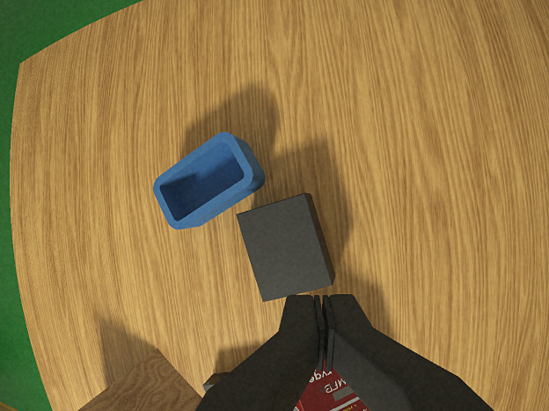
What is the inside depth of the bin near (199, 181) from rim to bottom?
30 millimeters.
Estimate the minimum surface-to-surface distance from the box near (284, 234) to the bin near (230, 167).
14 millimeters.
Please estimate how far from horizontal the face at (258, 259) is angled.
0 degrees.
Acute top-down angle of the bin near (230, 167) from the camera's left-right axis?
31 degrees.
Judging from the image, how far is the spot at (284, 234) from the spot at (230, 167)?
88 millimeters.
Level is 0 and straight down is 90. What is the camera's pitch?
76 degrees.
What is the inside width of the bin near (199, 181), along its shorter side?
39 millimeters.
